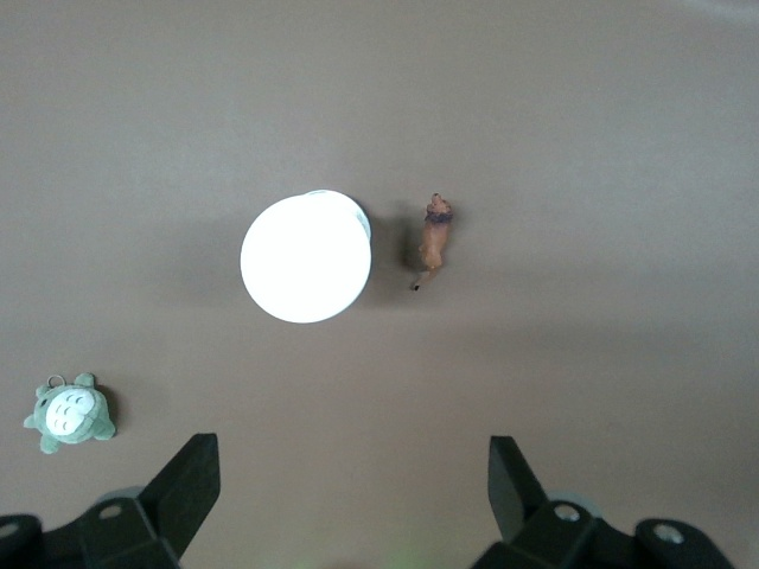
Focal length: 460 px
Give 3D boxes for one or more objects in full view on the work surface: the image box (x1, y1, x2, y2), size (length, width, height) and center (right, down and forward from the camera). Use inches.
- brown animal figurine: [413, 193, 453, 290], [4.8, 1.2, 3.0], [2.6, -2.0, 23.2] in

